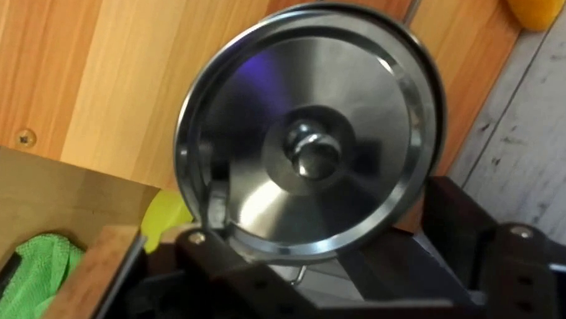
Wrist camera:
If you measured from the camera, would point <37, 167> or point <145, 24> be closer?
Point <145, 24>.
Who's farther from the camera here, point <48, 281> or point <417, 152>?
Point <48, 281>.
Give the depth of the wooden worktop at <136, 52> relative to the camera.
Approx. 17.8 centimetres.
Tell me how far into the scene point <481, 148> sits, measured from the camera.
Approx. 21.1 centimetres.
